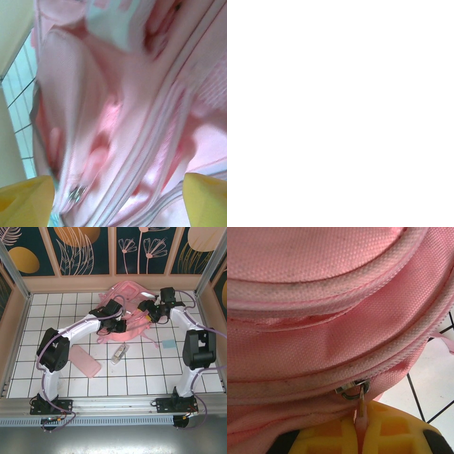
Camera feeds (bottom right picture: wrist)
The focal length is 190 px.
Could you tell me how far apart pixel (265, 414) and pixel (306, 367) really are? Roughly is fine. Tell me briefly.
It comes to 0.02 metres.

What's the as-the-crow-flies distance from pixel (300, 427) to pixel (449, 380)? Roughly is fine. Tell me briefly.
Around 0.25 metres.

Along the viewing direction, how far away is pixel (265, 414)? Roughly is fine. Tell me briefly.
Around 0.07 metres.

What is the direct line distance between pixel (303, 344) and pixel (408, 430)? Roughly is fine. Tell me briefly.
About 0.05 metres, straight-line.

Pixel (449, 380): more than 0.6 metres from the lens or not?
no

From where this photo was taken, how far away is pixel (306, 367)? Roughly is fine. Tell me briefly.
Depth: 0.07 metres.

Estimate depth: pixel (303, 344). Roughly is fine. Tell me briefly.
It's roughly 0.07 metres from the lens.

